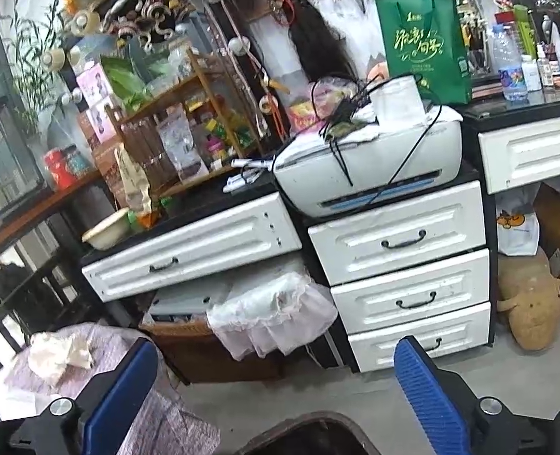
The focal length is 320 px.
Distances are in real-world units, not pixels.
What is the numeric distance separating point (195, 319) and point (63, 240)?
98.5cm

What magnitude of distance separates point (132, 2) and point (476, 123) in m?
1.010

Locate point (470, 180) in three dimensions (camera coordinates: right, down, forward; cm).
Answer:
(42.8, -11.4, 62.3)

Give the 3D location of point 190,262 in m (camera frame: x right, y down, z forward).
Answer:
(-0.245, 0.093, 0.847)

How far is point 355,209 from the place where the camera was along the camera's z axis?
27.77 inches

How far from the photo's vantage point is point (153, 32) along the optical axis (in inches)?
34.16

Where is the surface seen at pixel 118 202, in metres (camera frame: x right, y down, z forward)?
(-0.631, -0.110, 1.140)

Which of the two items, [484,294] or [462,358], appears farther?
[462,358]

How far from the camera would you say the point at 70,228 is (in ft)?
4.439

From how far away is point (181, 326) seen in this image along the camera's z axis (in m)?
1.005

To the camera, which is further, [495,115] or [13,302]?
[13,302]

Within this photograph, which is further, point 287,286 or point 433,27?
point 287,286

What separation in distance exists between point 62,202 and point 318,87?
100.8 centimetres

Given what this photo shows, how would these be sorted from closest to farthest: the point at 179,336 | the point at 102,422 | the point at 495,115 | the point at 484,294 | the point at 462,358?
the point at 102,422, the point at 495,115, the point at 484,294, the point at 462,358, the point at 179,336

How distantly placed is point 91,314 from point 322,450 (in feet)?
5.072

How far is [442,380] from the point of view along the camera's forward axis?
0.076m

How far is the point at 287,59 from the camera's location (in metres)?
0.933

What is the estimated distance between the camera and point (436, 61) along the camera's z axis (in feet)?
1.965

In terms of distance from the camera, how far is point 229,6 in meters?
0.825

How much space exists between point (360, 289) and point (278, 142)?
0.517 m

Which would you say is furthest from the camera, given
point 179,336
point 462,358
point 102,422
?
point 179,336

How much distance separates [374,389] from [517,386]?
0.470m

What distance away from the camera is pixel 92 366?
38.8 centimetres
